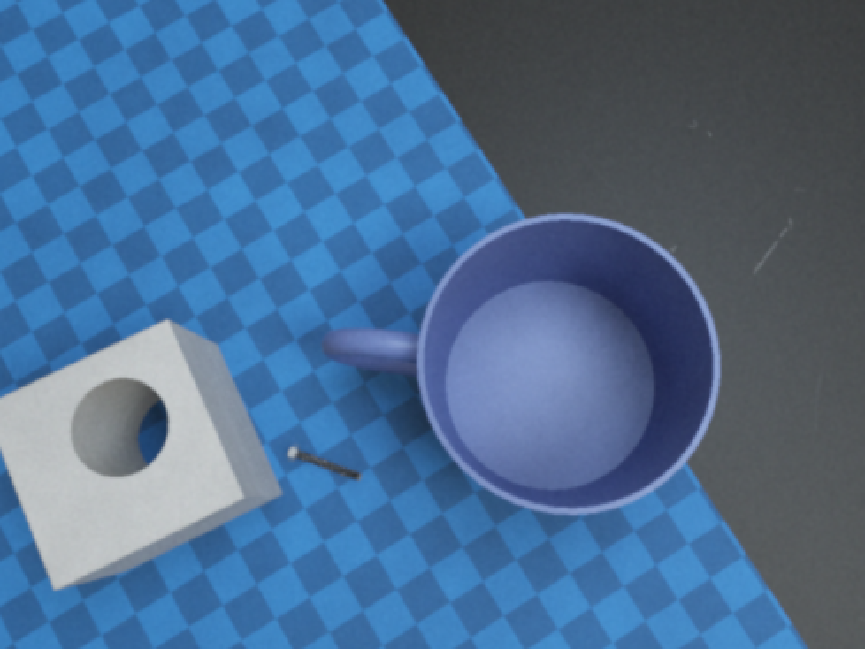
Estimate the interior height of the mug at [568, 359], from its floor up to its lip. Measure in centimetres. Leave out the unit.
7.7
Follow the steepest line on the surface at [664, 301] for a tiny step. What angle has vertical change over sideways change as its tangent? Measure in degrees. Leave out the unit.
87
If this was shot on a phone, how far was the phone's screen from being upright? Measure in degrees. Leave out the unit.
80
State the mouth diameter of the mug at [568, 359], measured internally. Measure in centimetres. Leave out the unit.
9.4
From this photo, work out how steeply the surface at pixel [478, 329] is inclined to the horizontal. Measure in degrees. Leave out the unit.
0
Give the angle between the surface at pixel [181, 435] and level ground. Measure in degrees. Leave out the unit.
0
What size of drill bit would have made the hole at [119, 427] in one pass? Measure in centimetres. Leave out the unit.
3.4
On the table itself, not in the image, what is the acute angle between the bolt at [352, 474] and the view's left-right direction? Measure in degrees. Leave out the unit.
20
